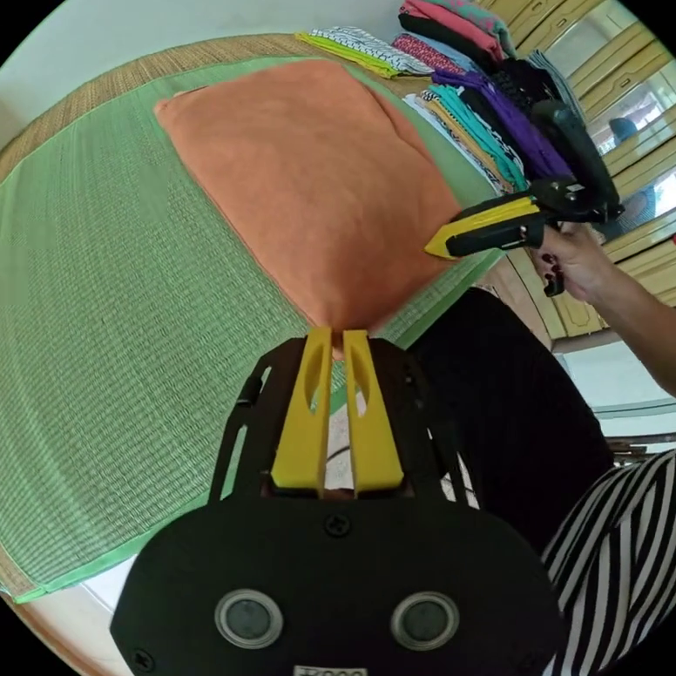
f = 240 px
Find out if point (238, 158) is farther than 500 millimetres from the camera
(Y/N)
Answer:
N.
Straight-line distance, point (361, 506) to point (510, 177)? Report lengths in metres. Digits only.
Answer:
0.694
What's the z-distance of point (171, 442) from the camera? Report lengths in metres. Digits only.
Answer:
0.193
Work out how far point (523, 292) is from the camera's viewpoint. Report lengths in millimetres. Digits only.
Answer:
1301
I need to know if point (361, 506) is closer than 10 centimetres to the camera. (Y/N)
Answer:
Y.
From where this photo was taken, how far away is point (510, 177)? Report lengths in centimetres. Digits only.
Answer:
41.9
